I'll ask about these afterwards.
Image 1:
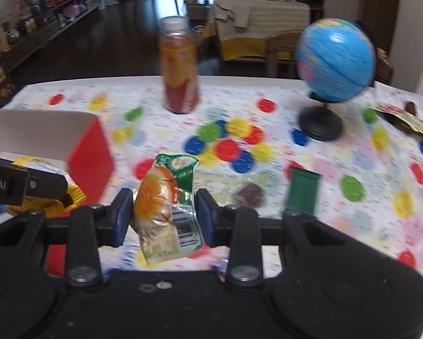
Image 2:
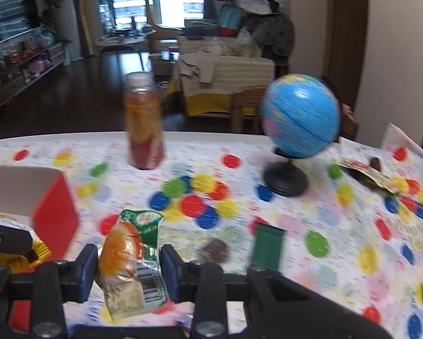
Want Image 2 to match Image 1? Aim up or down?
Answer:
down
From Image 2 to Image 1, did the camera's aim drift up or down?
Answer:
down
